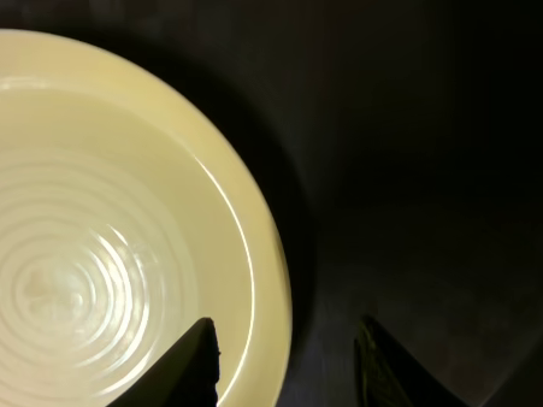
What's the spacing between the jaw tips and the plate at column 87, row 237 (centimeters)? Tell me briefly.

Around 9.4cm, I'd say.

